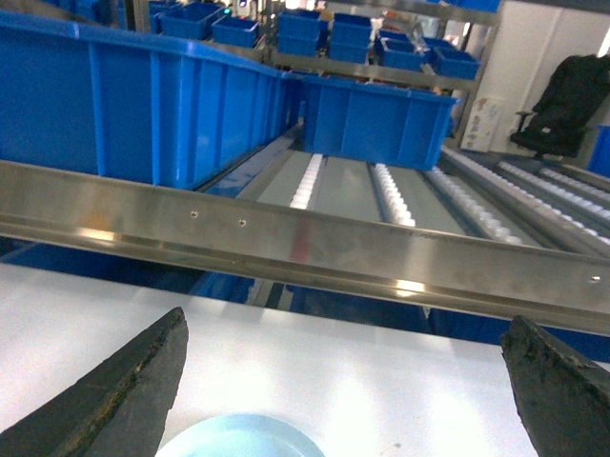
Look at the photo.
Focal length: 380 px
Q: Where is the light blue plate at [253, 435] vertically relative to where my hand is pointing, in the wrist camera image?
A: 11.4 in down
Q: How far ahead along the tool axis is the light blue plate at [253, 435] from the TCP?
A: 5.8 in
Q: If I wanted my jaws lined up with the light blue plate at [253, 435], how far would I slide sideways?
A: 2.8 in to the left
